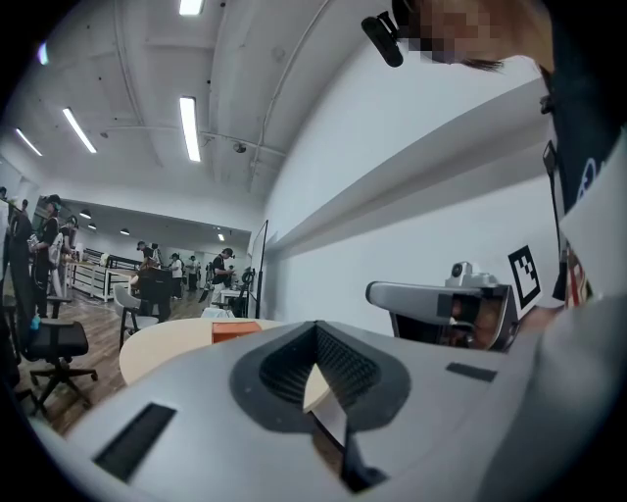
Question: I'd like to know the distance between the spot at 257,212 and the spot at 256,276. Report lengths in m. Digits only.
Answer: 2.440

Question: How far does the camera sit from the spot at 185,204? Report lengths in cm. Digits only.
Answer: 277.2

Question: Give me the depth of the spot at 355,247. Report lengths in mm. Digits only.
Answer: 789

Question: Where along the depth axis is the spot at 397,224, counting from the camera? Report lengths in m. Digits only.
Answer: 0.580

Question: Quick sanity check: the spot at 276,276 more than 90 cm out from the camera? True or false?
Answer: true

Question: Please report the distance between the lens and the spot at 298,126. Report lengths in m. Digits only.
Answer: 1.788

